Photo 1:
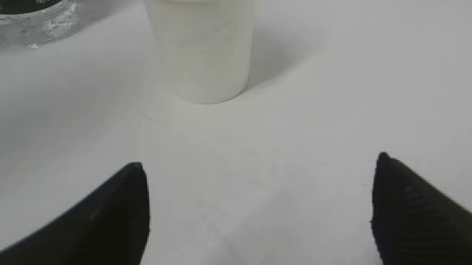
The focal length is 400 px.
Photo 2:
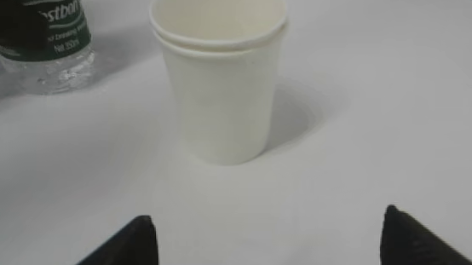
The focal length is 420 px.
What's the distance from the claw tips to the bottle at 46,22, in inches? 9.0 inches.
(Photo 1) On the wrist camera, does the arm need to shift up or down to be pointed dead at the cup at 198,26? Up.
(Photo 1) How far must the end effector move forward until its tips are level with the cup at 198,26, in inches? 4.0 inches.
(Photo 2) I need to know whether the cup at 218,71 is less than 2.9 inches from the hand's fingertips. No.
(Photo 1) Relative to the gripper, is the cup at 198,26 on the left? Yes.
